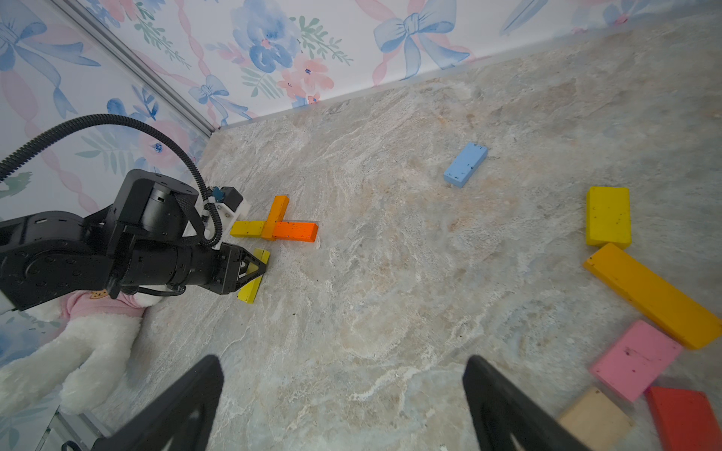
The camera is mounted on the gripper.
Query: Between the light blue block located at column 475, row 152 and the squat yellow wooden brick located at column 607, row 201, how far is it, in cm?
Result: 15.3cm.
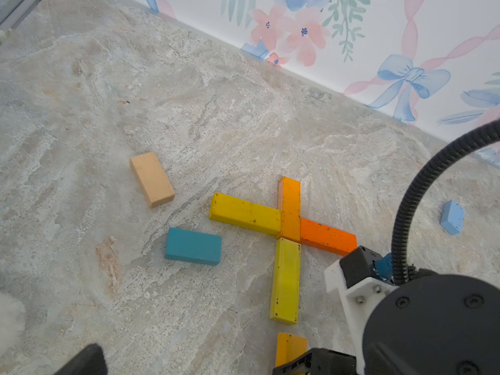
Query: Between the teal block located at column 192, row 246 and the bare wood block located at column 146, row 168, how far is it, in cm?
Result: 10.0cm.
